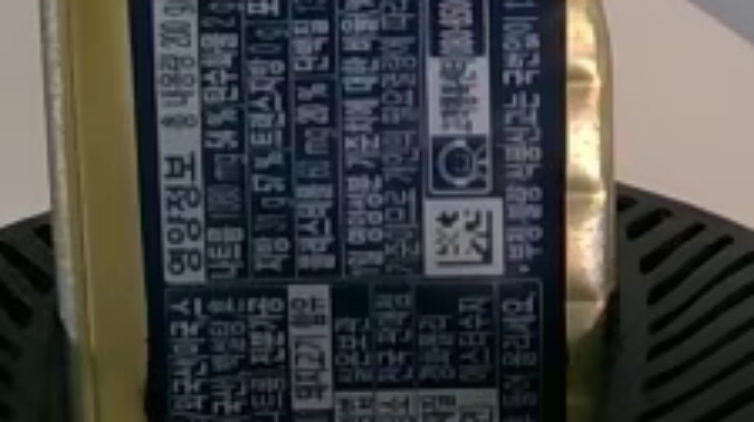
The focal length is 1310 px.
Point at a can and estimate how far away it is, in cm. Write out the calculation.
Position in the image: (330, 68)
Endpoints: (66, 325), (608, 293)
Size in pixels = sqrt((608 - 66)**2 + (325 - 293)**2) = 543 px
Actual size ~ 4.5 cm
Depth = focal length * actual size / size in pixels = 1310 * 4.5 / 543 = 10.9 cm
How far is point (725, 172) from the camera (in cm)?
71.2
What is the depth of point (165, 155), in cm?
10.6
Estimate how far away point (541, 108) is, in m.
0.11
